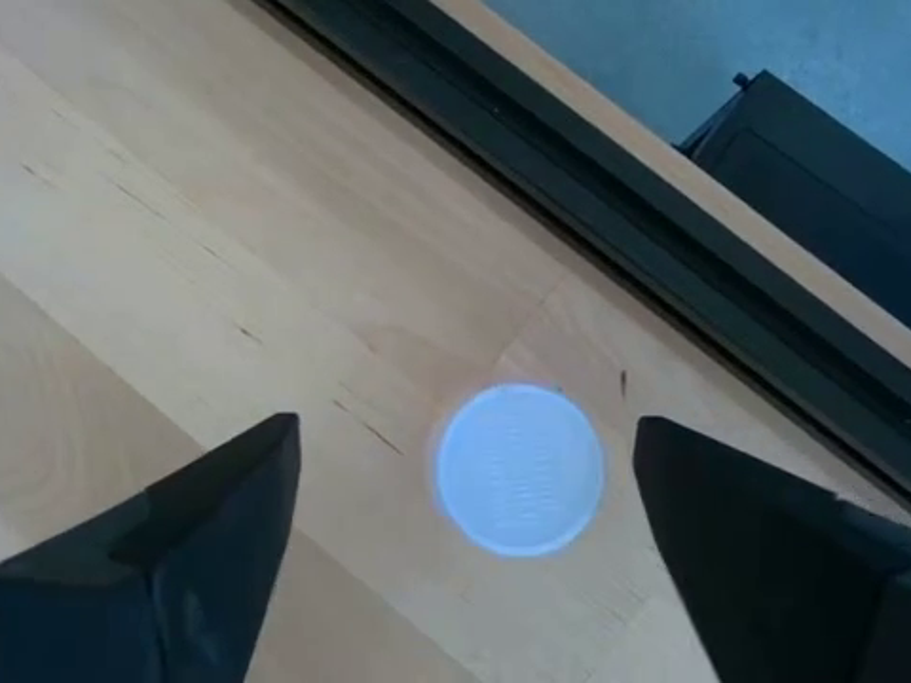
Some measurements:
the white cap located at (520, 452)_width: 3cm.
